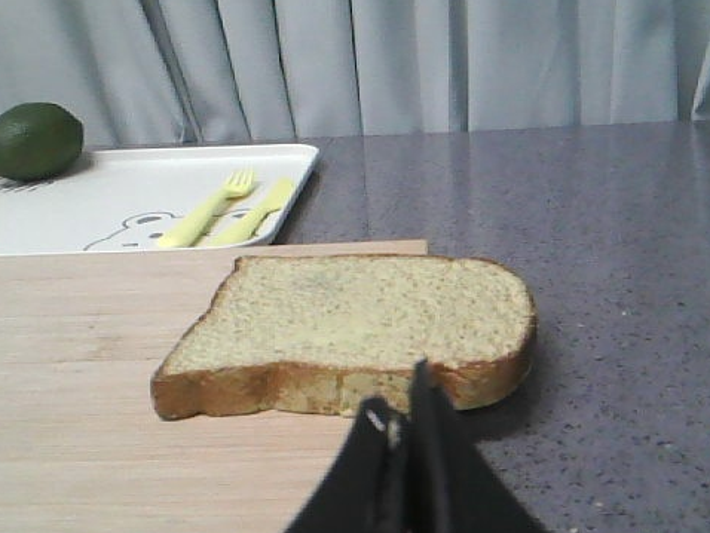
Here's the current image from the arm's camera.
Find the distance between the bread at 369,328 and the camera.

Looks like 29.1 centimetres.

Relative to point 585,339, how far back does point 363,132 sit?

About 43.5 centimetres.

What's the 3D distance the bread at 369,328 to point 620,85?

Roughly 53.7 centimetres in a straight line.

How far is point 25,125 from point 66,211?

11.3 centimetres

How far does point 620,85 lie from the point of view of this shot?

About 71.5 centimetres.

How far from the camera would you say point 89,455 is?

About 26.2 centimetres.

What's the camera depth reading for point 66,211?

About 57.8 centimetres.

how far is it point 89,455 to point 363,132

Just about 56.1 centimetres.

